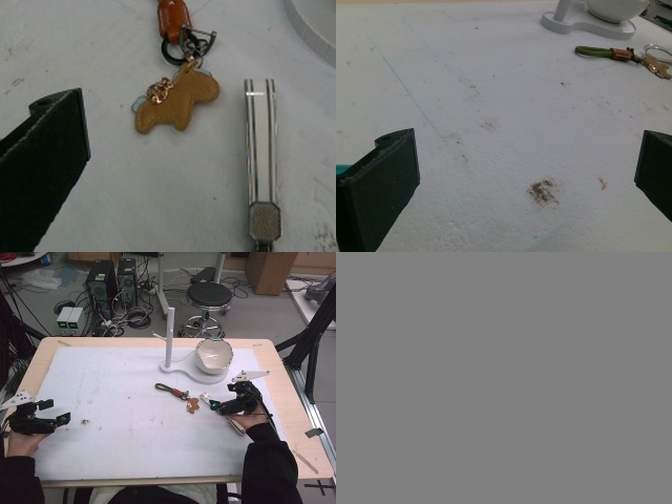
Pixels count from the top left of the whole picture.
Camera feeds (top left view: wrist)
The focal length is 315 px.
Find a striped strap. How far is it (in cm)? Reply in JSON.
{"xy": [260, 143], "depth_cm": 17.8}
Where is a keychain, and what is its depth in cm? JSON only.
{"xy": [178, 69], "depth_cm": 21.7}
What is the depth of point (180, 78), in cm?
20.3
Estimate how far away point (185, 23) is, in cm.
22.4
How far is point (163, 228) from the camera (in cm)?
16.2
